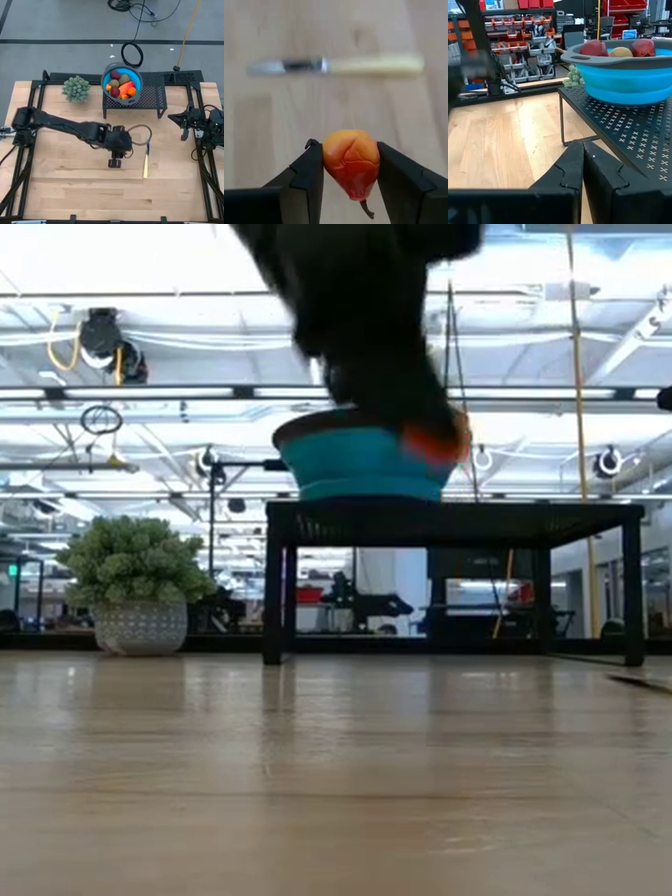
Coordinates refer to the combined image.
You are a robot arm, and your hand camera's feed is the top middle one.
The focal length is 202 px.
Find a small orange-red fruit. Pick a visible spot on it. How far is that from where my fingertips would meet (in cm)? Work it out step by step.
Where the fingertips would meet: at (350, 149), depth ≈ 11.0 cm
Small orange-red fruit: at (349, 160), depth ≈ 8.8 cm
Ahead = object depth - fingertip depth = 8.8 - 11.0 = -2.2 cm
Right of the fingertips ≈ -0.2 cm
Down from the fingertips ≈ 0.1 cm
Total distance = √(ahead² + right² + down²) = √((-2.2)² + (-0.2)² + 0.1²) = 2.2 cm
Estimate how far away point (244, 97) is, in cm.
24.9
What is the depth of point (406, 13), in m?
0.26
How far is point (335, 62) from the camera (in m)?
0.25
